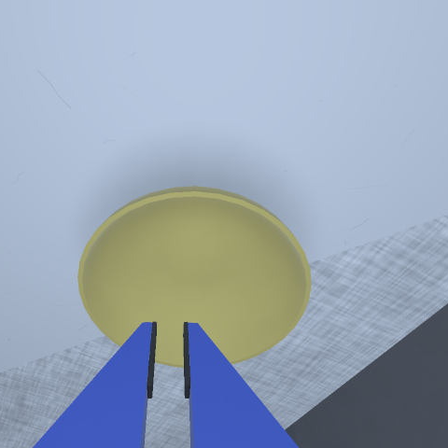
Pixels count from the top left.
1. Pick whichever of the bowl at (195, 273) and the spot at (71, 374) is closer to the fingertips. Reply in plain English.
It would be the bowl.
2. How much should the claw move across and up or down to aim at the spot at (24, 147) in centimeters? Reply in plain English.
Correction is 9.7 centimetres left and 2.8 centimetres up.
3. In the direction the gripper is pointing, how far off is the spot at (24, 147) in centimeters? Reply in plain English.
Roughly 13.0 centimetres.
